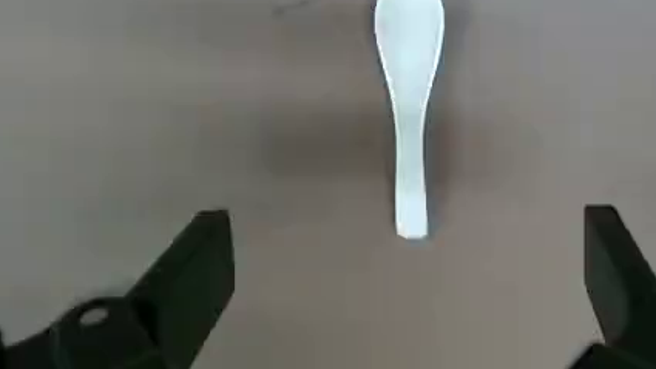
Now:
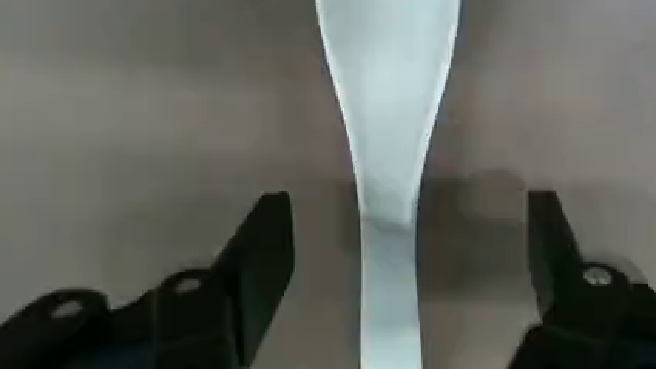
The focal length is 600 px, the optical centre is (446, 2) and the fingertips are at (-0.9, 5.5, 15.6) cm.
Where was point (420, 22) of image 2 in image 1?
[425, 35]
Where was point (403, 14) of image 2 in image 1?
[416, 31]
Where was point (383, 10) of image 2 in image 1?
[406, 29]
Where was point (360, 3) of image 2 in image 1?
[395, 26]
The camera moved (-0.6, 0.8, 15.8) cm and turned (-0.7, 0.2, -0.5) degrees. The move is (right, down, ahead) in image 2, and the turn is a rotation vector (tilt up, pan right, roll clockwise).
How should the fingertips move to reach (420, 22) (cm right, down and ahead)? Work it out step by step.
Match in image 1: (425, 35)
Lens distortion: small
With the camera's turn undone = (425, 35) rotated by (0.7, -0.2, 0.5) degrees = (423, 27)
Disparity in y = 27 - 22 = 5 px, too small to triangulate
Depth by eye ≈ 14.6 cm
Right of the camera = (x - centre x) * depth / focal length = (420 - 446) * 14.6 / 600 = -0.6 cm
Down from the camera = (y - centre y) * depth / focal length = (22 - 2) * 14.6 / 600 = 0.5 cm
Offset = (right, down, depth) - fingertips = (-0.6, 0.5, 14.6) - (-0.9, 5.5, 15.6) = (0.3, -5.0, -1.0) cm
Between the fingers? no
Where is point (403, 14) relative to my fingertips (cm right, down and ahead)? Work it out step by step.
Match in image 1: (416, 31)
Lens distortion: small, but the parallax is too slight for a reliable depth
Depth by eye ≈ 14.6 cm
Right of the camera = (x - centre x) * depth / focal length = (403 - 446) * 14.6 / 600 = -1.0 cm
Down from the camera = (y - centre y) * depth / focal length = (14 - 2) * 14.6 / 600 = 0.3 cm
Offset = (right, down, depth) - fingertips = (-1.0, 0.3, 14.6) - (-0.9, 5.5, 15.6) = (-0.1, -5.2, -1.0) cm
Between the fingers? no
